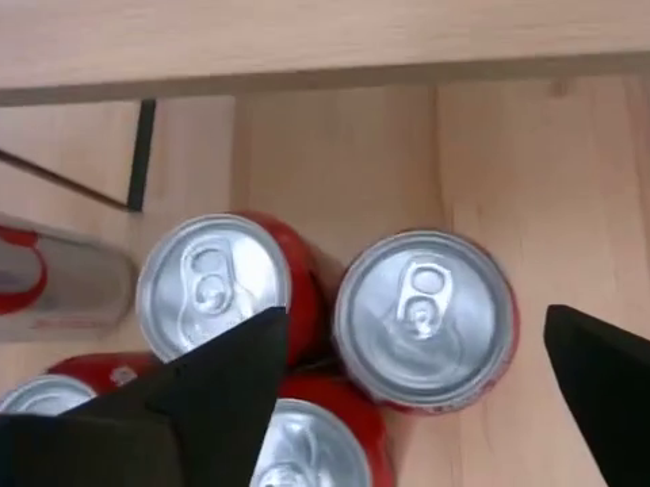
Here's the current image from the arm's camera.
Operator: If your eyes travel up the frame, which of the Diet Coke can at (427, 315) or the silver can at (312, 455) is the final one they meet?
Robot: the Diet Coke can
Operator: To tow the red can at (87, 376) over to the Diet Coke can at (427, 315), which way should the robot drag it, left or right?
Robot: right
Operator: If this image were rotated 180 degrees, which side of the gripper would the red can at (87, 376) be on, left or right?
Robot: right
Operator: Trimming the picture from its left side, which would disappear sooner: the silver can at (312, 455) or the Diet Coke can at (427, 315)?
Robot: the silver can
